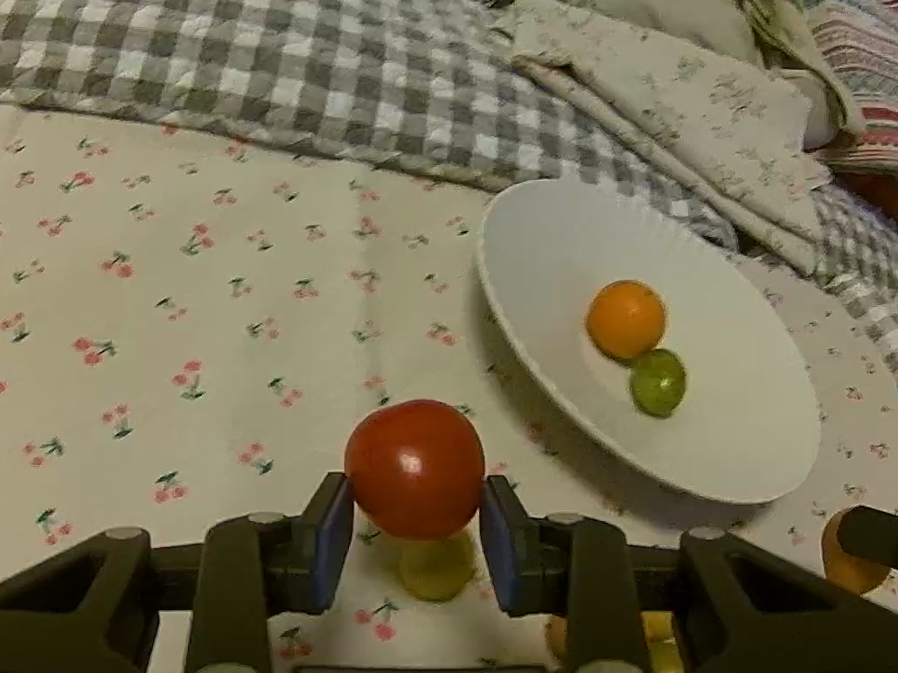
1. Can the hand, opened 0.9 inches, get around the red tomato?
no
2. How far into the scene is the cherry-print cloth, counting from the camera (inches)? A rough figure will do. Say it as you would aloud.
nine inches
3. what is distance of the red tomato to the camera
(in inches) A rough figure will do. Say it as you would aloud.
six inches
